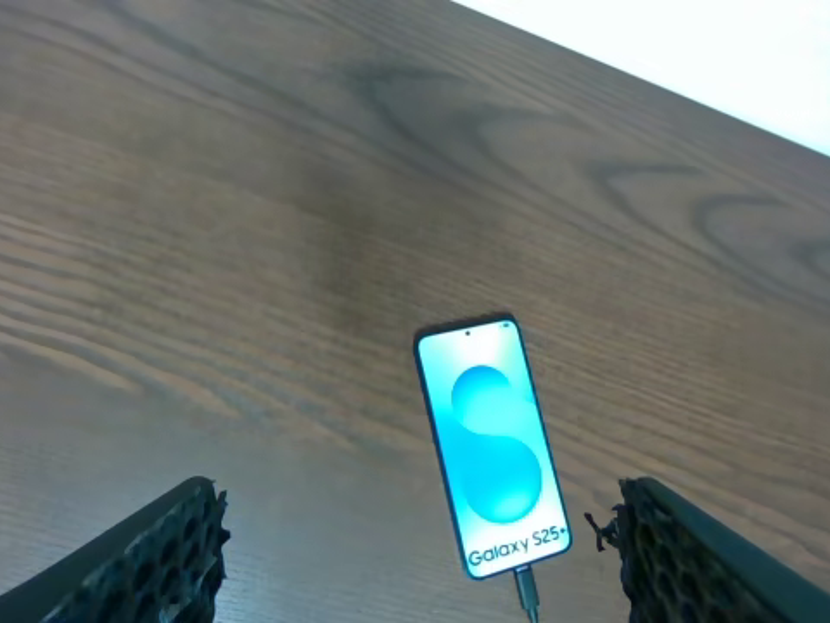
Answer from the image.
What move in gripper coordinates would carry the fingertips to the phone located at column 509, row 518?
2.3 in to the right, 8.0 in down, 7.6 in forward
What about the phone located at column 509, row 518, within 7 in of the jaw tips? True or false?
false
